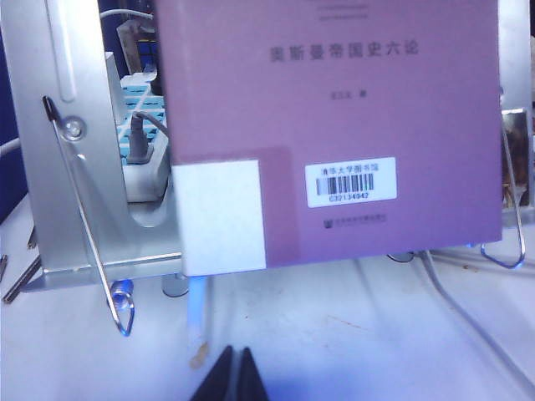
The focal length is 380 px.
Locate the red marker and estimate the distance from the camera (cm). I can't see the red marker here.
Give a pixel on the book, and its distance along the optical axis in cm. (334, 125), 14.9cm
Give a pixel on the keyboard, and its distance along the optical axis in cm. This photo doesn't show any keyboard.
